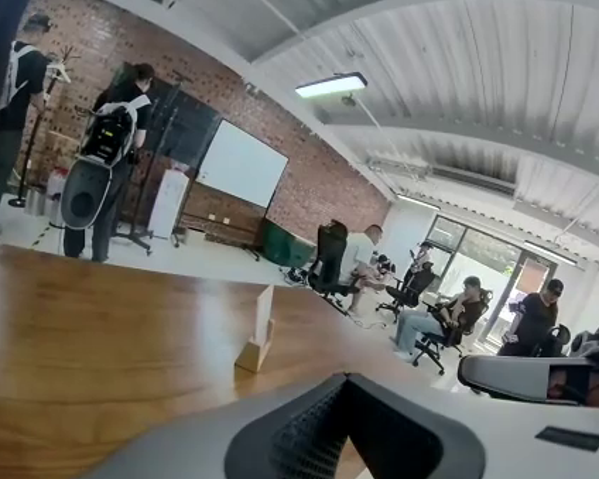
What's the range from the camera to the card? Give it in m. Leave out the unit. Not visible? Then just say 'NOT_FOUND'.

0.37

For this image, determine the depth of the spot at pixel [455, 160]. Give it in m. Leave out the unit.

2.73

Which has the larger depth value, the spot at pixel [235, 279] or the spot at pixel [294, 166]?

spot at pixel [294, 166]

